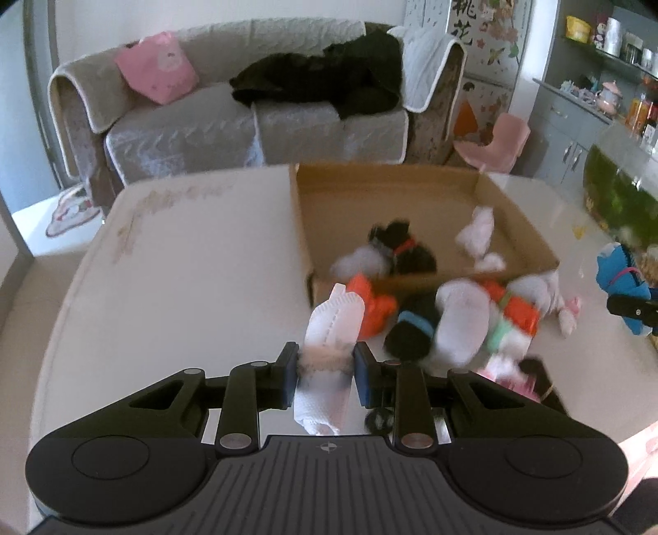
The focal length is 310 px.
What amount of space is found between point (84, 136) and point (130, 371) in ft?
3.721

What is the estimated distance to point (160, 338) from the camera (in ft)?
0.883

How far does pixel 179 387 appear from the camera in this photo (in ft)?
0.280

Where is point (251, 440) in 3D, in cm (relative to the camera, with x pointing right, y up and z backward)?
(-1.8, -3.6, -6.2)

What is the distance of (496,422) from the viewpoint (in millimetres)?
62

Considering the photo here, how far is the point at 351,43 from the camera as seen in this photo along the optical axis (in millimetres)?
1057

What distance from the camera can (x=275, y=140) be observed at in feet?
3.322

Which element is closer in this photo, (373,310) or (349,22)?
(373,310)

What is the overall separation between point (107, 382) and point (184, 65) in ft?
4.773

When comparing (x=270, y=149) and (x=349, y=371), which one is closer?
(x=349, y=371)

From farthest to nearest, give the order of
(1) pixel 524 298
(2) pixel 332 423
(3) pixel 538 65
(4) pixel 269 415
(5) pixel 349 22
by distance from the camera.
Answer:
(5) pixel 349 22 → (3) pixel 538 65 → (1) pixel 524 298 → (4) pixel 269 415 → (2) pixel 332 423

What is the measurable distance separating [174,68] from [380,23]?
3.500 feet

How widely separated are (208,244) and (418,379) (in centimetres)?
33.5

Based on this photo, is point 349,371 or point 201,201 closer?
point 349,371

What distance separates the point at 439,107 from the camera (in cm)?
105.2

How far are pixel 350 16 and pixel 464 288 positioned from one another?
1716mm

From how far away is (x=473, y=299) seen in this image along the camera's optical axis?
26.4 centimetres

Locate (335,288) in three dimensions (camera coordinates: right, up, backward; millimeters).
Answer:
(4, -4, -167)

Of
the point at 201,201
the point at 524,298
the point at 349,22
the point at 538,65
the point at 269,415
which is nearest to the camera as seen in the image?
the point at 269,415

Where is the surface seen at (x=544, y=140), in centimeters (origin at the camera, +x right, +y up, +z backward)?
(102.9, 67.6, -109.5)

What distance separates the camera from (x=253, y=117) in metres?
0.962

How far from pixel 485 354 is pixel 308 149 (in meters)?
1.000

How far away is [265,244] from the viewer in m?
0.368
